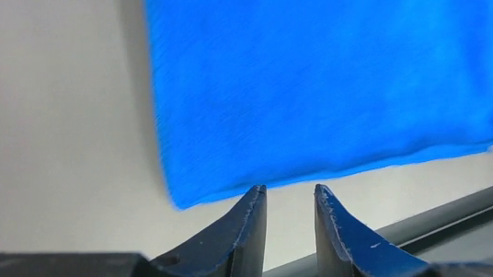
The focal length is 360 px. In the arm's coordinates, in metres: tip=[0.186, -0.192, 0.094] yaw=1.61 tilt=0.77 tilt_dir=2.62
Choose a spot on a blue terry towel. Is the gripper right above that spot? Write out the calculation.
Blue terry towel: pixel (322, 51)
Where the gripper would land: (230, 151)
Offset right in the image ≈ 0.063 m
Offset up in the image ≈ 0.059 m
Image right, in the arm's axes = (cos(yaw), sin(yaw)) = (cos(1.61), sin(1.61)) = (-0.039, 0.999)
Image up, in the arm's axes = (-sin(yaw), cos(yaw)) = (-0.999, -0.039)
Move = offset right * image right + offset up * image up = 0.063 * (-0.039, 0.999) + 0.059 * (-0.999, -0.039) = (-0.061, 0.061) m
Goal = tip + move = (0.186, -0.192) + (-0.061, 0.061) = (0.125, -0.131) m
Length of the move = sqrt((-0.061)^2 + 0.061^2) = 0.086 m
Lined up (within 0.02 m)? 0.086 >= 0.02, so no
